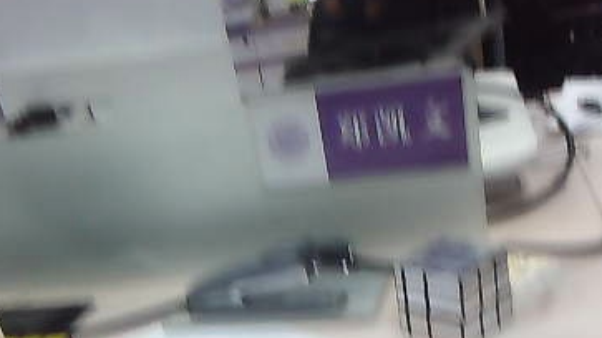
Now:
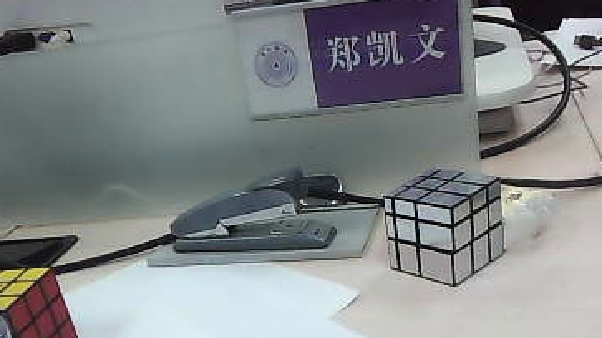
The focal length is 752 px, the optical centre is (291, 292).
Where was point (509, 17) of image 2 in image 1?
[513, 83]
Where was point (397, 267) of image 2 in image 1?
[408, 336]
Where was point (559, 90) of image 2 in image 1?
[563, 156]
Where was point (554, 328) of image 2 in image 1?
out of view
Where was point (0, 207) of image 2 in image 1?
[20, 274]
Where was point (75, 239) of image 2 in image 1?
[91, 301]
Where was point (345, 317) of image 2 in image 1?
out of view
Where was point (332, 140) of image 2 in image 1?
[342, 207]
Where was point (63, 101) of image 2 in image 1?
[83, 173]
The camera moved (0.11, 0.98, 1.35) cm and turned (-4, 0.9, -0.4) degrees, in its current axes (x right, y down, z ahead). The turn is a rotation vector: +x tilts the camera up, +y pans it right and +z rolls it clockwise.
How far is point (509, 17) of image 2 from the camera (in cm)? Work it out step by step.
Match in image 1: (513, 83)
Lens distortion: small
Without the rotation = (513, 83) rotated by (4, -0.9, 0.4) degrees = (507, 28)
Disparity in y = 28 − 17 = 11 px
Pixels from centre = 28 − 292 = -264 px
Depth = (focal length × move down − pixels from centre × move ahead) / disparity = (752 × 0.98 − (-264) × 1.35) / 11 = (736.96 − (-356.4)) / 11 = 1093.36 / 11 = 99.4 cm
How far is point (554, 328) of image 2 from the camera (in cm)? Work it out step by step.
Match in image 1: out of view, so can't triangulate
Depth ≈ 43.9 cm
